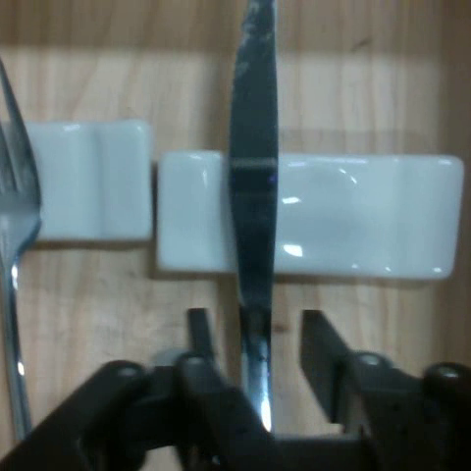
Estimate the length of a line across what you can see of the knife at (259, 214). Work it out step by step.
Real size ≈ 1.6 cm
Edges: (232, 214), (277, 214)
Size in the image = 277 − 232 = 45 px
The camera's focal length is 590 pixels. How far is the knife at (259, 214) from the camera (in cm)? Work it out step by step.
Depth = focal length × real size ÷ size in the image = 590 × 1.6 ÷ 45 = 21.0 cm
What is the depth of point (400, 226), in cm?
21.8
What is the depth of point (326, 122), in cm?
23.8
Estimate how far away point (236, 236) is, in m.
0.218
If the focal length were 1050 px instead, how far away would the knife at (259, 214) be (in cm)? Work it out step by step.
Depth = focal length × real size ÷ size in the image = 1050 × 1.6 ÷ 45 = 37.3 cm
